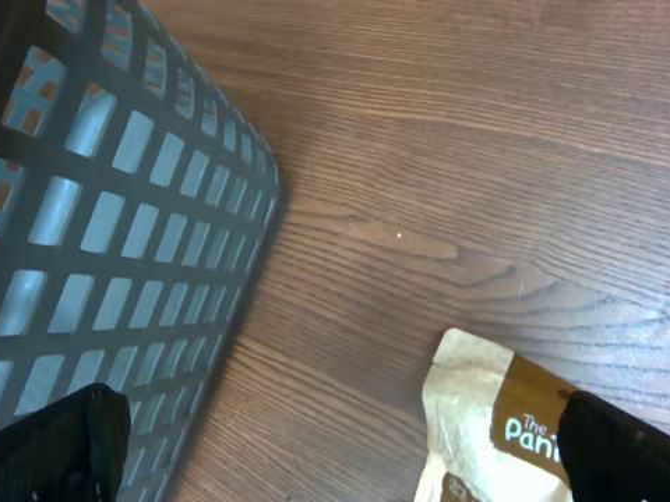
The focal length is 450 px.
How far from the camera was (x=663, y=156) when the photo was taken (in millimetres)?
286

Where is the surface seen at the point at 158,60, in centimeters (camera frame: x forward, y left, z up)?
(19.0, 7.4, 8.0)

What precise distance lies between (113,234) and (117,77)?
0.213 feet

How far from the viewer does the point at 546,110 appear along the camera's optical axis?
31.5cm

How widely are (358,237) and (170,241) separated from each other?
0.154 metres

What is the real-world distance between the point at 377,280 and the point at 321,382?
0.088m

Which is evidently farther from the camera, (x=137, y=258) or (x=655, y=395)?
(x=655, y=395)

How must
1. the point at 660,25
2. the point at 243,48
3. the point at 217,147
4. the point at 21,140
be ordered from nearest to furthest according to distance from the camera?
the point at 21,140
the point at 217,147
the point at 660,25
the point at 243,48

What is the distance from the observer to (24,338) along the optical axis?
17.1 centimetres

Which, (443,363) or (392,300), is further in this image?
(392,300)

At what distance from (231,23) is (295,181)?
177 mm

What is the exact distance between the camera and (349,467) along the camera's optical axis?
325 millimetres

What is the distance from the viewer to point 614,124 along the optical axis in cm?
29.8

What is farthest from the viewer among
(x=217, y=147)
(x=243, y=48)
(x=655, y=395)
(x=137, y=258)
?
(x=243, y=48)

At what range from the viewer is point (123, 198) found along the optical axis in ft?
0.635

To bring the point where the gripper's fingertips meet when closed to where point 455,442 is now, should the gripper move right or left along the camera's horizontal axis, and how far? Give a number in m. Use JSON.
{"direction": "right", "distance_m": 0.073}

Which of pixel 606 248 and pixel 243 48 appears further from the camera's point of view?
pixel 243 48

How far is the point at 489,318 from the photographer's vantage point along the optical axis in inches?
12.09

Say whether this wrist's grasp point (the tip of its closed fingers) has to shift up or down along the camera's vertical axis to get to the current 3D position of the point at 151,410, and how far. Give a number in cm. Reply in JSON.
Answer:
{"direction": "down", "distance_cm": 6.2}

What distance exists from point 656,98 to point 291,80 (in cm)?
27.1

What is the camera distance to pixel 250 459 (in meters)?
0.353

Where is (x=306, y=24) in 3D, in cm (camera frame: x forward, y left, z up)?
(39.5, 2.5, 19.8)

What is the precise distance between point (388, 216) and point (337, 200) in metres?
0.045

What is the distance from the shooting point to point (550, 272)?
29.8 cm

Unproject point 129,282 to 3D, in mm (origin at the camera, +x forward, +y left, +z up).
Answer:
(214, 97, -15)

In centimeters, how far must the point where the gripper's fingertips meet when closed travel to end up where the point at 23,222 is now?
12.9

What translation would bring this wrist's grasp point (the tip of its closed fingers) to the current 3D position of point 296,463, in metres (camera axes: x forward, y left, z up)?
(0.244, 0.029, -0.126)
